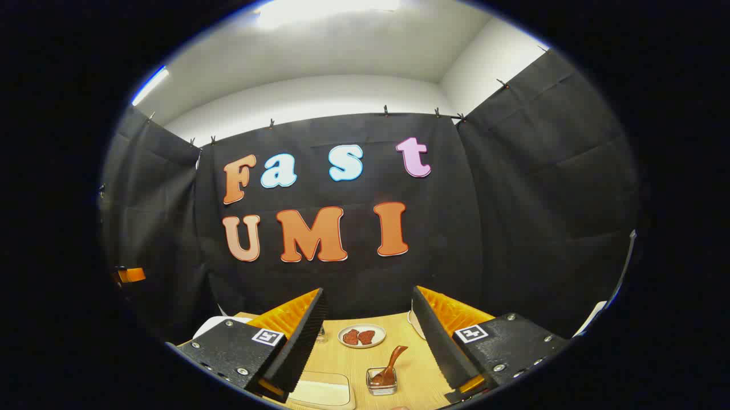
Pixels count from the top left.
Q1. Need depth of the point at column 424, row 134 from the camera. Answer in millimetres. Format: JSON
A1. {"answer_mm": 1016}

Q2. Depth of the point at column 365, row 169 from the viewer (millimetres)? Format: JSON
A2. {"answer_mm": 965}

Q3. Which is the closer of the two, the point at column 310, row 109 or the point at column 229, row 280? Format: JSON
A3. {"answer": "point at column 229, row 280"}

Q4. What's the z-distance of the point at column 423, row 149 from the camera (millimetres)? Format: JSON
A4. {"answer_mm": 991}

